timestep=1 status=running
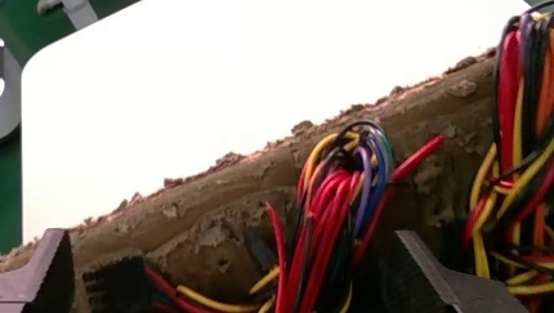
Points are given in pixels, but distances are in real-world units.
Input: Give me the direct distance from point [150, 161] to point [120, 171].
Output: 3.7 cm
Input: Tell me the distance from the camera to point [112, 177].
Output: 63.0 cm
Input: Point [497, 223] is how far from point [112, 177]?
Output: 52.3 cm
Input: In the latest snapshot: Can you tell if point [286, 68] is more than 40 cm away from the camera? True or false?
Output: true
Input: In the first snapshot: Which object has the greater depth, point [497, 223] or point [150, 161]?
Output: point [150, 161]
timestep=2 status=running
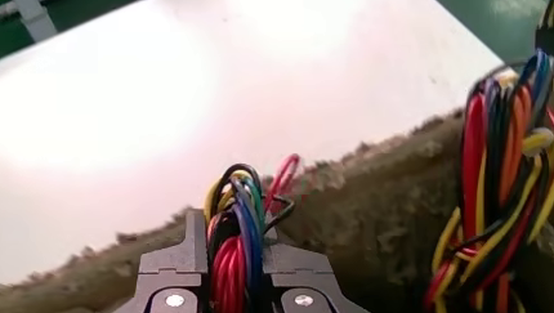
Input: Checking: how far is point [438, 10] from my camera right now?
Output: 70.3 cm
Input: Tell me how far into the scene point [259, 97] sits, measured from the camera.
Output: 65.4 cm
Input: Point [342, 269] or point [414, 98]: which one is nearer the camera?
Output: point [342, 269]
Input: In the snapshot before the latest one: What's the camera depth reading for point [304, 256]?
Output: 17.0 cm
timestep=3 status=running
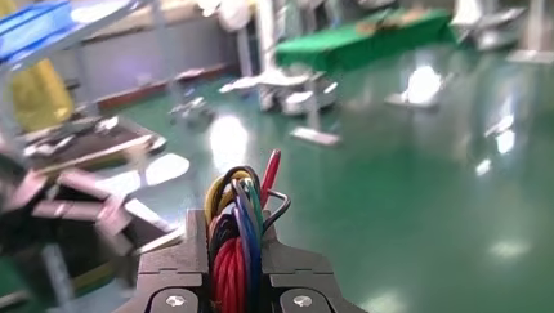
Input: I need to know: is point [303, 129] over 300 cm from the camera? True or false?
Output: true
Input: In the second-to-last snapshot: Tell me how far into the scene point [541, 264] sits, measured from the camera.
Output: 17.5 cm
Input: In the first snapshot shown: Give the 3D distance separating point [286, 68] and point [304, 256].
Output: 52.4 cm
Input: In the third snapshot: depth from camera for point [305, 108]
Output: 458.4 cm
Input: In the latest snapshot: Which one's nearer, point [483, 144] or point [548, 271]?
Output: point [548, 271]
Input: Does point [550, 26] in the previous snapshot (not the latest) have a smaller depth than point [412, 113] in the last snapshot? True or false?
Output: true
